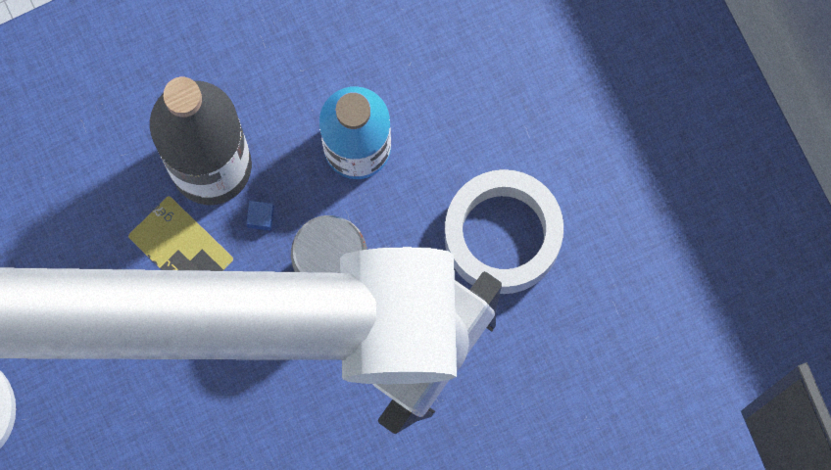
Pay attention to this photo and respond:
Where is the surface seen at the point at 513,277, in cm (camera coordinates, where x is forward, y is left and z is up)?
(235.6, -8.9, -3.8)

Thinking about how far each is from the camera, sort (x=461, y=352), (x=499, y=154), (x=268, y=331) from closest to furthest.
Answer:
(x=268, y=331)
(x=461, y=352)
(x=499, y=154)

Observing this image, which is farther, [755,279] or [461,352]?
[755,279]

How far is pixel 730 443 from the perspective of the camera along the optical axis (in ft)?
7.806

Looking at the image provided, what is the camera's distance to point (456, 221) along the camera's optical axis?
236.4 centimetres

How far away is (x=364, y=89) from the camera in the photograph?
7.589ft

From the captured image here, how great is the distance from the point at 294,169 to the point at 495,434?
0.307 metres

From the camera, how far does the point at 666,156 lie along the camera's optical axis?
242.3 centimetres

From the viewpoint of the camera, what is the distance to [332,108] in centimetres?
229.4

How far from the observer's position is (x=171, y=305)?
5.764 feet

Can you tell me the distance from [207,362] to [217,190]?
0.534 ft

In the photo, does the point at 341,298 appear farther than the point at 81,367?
No

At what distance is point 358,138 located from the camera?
2.290m

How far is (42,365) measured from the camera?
239.1 cm

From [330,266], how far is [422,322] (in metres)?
0.463

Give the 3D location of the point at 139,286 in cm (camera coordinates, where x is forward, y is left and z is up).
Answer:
(175.7, 18.5, -3.5)

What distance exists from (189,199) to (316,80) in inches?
6.36

